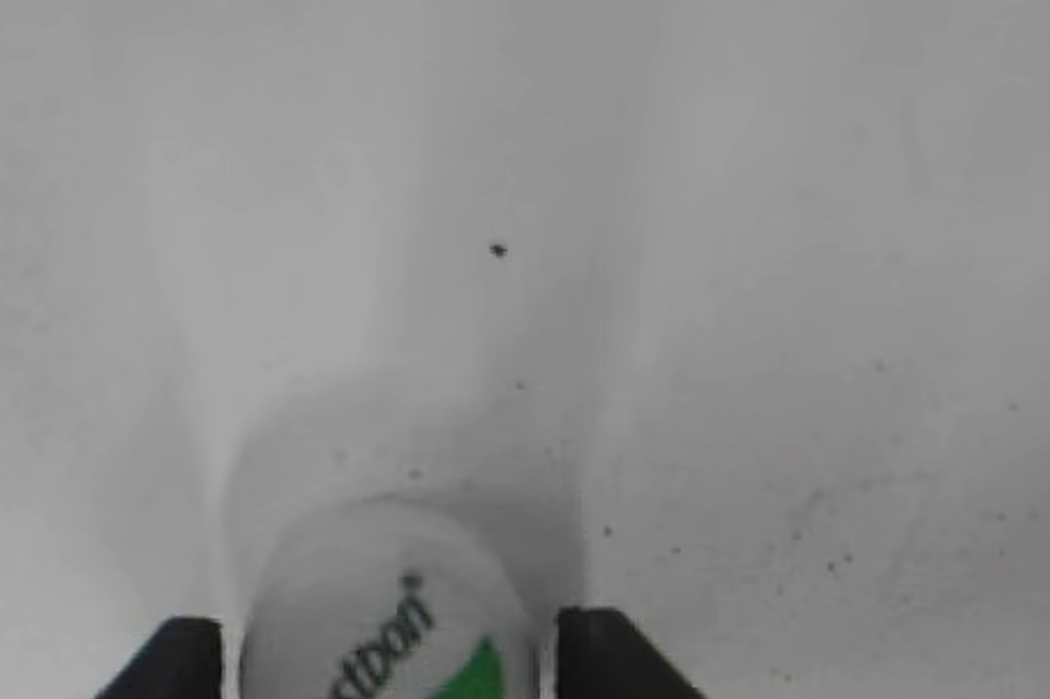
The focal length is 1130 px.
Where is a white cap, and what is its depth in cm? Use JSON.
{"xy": [391, 693], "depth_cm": 10.9}
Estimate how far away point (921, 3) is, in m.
0.101
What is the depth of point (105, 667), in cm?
12.3
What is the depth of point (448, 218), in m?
0.108
